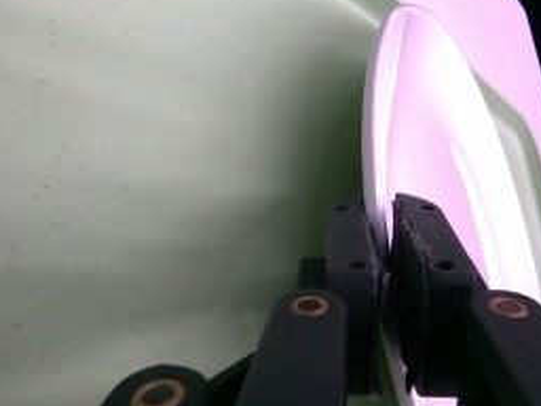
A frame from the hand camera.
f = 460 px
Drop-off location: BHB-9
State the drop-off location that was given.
BHB-9
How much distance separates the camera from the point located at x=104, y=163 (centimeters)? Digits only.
10.2
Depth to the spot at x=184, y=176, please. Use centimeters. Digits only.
11.6
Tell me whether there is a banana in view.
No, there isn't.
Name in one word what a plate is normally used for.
Eating
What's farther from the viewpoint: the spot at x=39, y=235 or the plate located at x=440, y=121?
plate located at x=440, y=121
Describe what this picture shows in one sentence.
A black robotic gripper is holding the rim of a white dish against a pale, lightly speckled background, with pinkish light on the right.
